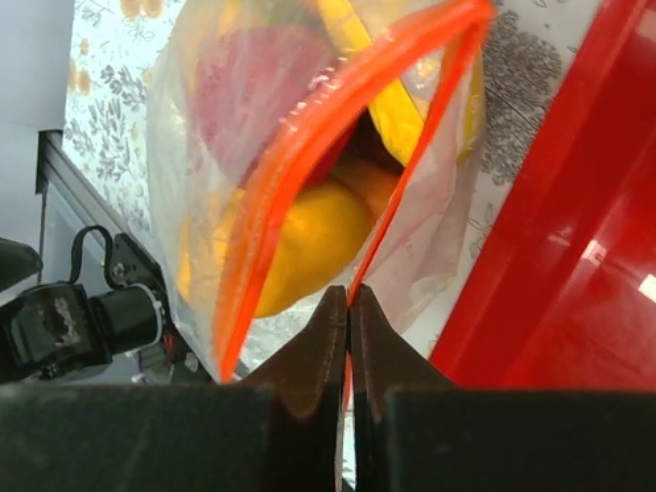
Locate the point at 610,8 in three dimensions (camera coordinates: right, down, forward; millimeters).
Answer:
(86, -73, 151)

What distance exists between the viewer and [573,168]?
0.18 m

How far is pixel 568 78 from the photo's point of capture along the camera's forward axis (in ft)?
0.53

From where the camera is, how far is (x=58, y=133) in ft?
2.20

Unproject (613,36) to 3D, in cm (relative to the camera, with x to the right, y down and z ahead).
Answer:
(8.8, -6.4, 15.2)

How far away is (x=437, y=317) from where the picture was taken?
309 mm

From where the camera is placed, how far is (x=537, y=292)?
23.1cm

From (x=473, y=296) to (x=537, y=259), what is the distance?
3.2 centimetres

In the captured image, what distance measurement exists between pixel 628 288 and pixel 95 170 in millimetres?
559

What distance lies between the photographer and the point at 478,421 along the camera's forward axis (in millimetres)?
32

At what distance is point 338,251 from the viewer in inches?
9.90

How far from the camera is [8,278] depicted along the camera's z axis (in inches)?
10.03

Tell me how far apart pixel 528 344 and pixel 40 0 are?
618 millimetres

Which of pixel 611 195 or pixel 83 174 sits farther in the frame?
pixel 83 174

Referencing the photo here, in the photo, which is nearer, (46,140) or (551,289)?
(551,289)

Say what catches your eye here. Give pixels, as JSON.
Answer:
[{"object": "orange-red zipper", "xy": [329, 127]}]

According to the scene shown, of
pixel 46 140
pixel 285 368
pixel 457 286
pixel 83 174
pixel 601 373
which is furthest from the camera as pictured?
pixel 46 140

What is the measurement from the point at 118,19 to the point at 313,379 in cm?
53.1
